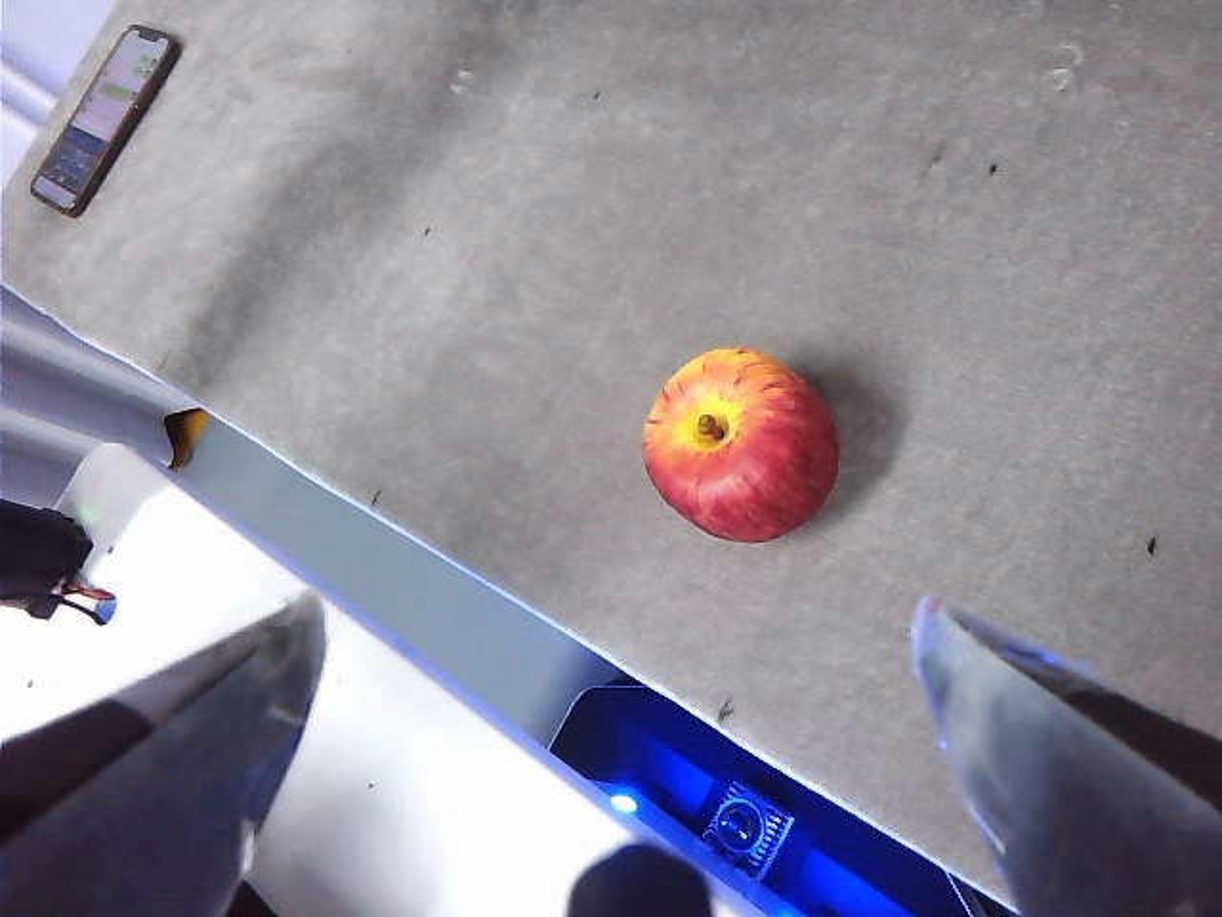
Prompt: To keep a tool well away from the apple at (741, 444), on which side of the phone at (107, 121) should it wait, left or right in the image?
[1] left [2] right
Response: 1

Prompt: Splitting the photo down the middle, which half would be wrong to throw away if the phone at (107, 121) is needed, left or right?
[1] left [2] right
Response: 1

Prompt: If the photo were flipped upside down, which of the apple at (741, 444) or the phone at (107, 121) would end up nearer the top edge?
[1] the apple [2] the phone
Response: 1

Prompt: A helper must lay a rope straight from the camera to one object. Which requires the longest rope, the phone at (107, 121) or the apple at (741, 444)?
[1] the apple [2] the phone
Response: 2

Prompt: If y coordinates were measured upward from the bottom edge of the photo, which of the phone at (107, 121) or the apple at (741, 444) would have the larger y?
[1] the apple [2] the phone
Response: 2

